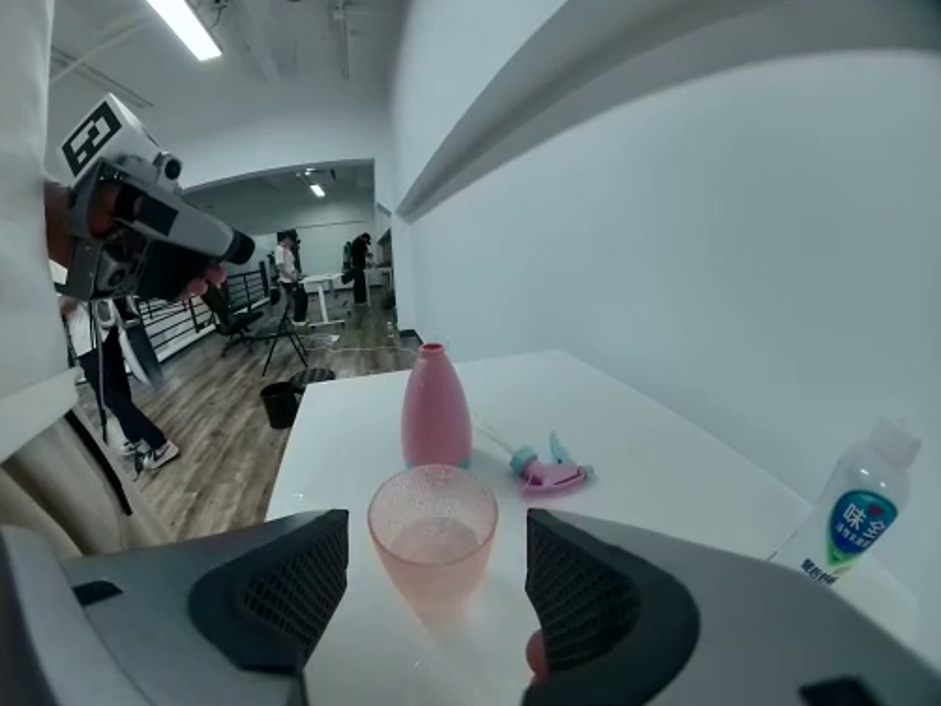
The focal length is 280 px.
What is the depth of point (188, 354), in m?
3.526
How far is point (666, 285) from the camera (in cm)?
41.2
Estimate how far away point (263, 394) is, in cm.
178.7
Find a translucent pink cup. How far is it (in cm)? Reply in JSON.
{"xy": [430, 519], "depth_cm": 19.7}
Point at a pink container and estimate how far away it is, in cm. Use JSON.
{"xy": [433, 433], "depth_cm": 29.3}
